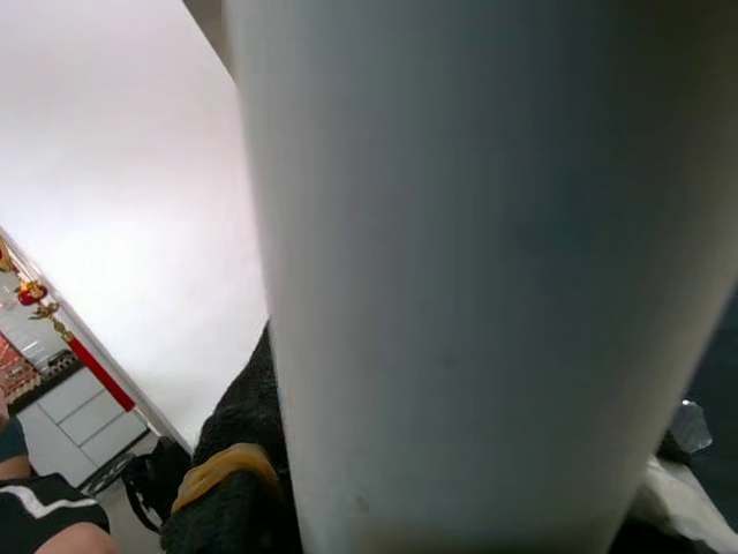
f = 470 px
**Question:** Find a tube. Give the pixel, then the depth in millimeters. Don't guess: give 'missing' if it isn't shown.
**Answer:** column 486, row 289, 50 mm

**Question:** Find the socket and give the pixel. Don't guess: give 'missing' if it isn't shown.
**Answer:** missing

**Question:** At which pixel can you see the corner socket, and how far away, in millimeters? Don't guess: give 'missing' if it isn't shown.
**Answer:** missing

